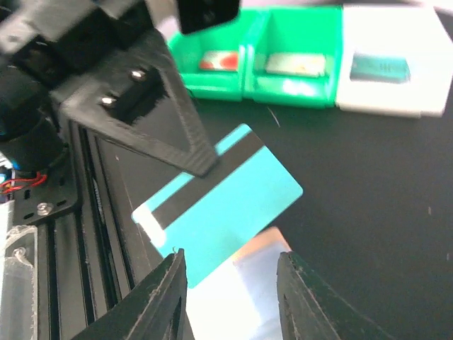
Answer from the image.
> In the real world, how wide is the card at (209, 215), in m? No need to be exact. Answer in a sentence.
The real-world width of the card at (209, 215) is close to 0.05 m.
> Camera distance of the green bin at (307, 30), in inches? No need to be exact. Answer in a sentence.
The green bin at (307, 30) has a depth from the camera of 18 in.
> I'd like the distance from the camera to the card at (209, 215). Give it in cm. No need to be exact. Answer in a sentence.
The range from the camera to the card at (209, 215) is 16 cm.
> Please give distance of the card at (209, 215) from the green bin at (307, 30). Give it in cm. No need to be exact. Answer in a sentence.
The distance of the card at (209, 215) from the green bin at (307, 30) is about 42 cm.
